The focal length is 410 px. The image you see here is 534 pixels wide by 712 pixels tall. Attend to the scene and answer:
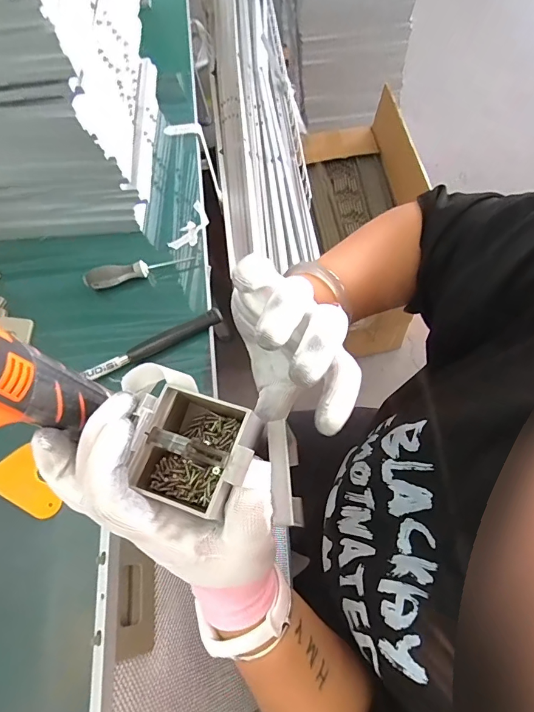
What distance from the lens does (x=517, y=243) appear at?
280 mm

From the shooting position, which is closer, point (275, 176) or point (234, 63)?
point (275, 176)

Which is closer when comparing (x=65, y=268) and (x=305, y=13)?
(x=65, y=268)

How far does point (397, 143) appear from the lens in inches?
42.28

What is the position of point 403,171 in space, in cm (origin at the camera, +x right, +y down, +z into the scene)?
(36.4, -47.3, 106.7)

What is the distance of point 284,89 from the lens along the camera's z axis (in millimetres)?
1039

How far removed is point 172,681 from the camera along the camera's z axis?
1.064ft

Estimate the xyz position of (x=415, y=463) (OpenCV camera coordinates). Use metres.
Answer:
(0.118, 0.086, 0.302)

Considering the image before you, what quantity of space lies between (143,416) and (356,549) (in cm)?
21.5

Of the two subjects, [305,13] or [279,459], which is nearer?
[279,459]

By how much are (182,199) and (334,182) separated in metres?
0.542

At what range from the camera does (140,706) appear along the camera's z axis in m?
0.294

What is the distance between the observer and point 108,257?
2.405 feet

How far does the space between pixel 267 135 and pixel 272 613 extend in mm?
954

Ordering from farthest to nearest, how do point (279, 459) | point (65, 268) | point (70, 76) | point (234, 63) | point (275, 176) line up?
point (234, 63), point (275, 176), point (65, 268), point (70, 76), point (279, 459)

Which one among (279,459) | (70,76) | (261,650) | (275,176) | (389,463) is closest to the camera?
(279,459)

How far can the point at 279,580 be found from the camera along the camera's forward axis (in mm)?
274

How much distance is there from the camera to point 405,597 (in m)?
0.262

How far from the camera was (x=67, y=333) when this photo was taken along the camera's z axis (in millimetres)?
923

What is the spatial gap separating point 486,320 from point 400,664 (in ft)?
0.835

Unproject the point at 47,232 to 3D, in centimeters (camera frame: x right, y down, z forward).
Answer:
(-33.2, -18.4, 68.7)

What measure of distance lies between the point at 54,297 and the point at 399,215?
0.692 metres

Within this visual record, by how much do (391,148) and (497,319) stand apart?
3.211ft
